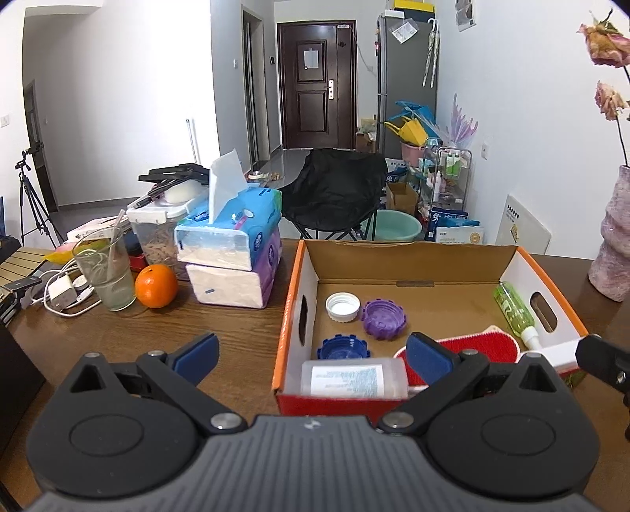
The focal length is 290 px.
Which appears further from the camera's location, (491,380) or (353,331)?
(353,331)

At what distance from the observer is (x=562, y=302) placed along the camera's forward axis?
0.26 meters

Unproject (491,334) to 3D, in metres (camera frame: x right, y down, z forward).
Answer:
(0.173, 0.069, 0.242)

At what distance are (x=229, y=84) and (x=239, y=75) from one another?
31.9 cm

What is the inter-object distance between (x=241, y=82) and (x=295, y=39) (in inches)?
64.41

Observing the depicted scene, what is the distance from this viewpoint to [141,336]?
33.1cm

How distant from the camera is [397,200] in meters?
2.04

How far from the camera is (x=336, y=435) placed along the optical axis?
5.5cm

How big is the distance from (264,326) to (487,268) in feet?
1.08

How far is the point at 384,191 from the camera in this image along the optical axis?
2357 millimetres

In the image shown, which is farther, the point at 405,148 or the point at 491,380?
the point at 405,148

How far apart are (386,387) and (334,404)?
1.62 inches

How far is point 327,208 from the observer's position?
1520 millimetres

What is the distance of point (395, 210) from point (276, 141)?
2.83 metres

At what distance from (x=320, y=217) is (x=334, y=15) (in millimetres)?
3810

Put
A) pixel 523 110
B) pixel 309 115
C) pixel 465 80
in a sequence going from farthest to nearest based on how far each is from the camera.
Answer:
pixel 309 115 → pixel 465 80 → pixel 523 110

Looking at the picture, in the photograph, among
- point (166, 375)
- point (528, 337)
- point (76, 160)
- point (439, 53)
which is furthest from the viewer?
point (76, 160)

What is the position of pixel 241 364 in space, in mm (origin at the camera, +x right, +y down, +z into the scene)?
(-79, 111, 302)

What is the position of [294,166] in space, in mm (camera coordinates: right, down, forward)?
(-245, -1207, 3570)

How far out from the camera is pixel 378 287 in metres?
0.40

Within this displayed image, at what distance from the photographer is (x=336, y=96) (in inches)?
154.80

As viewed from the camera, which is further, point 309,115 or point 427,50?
point 309,115

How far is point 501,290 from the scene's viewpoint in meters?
0.35
